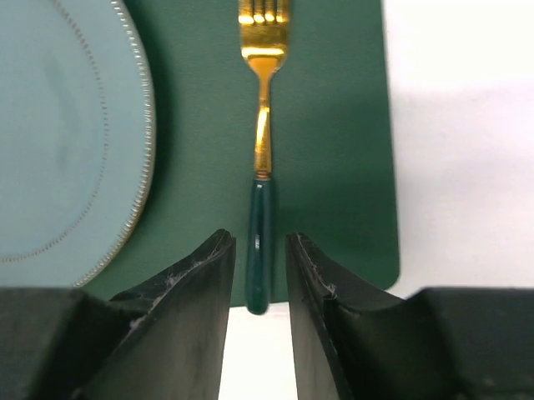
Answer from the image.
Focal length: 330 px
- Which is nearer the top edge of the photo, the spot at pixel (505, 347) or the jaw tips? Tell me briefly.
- The jaw tips are nearer the top of the photo than the spot at pixel (505, 347).
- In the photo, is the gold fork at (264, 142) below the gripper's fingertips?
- No.
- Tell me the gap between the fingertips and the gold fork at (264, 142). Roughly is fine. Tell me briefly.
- My estimate: 55 millimetres.
